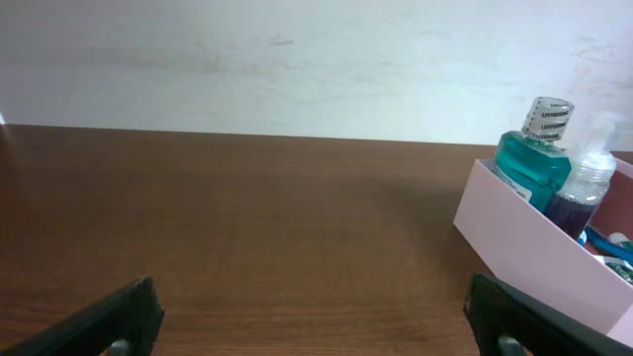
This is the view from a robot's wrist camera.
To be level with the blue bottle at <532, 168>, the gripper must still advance 0.204 m.
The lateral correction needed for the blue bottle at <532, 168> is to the right.
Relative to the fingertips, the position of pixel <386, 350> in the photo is lower.
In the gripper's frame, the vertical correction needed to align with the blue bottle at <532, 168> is 0.051 m down.
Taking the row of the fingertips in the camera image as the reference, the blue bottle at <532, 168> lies above it.
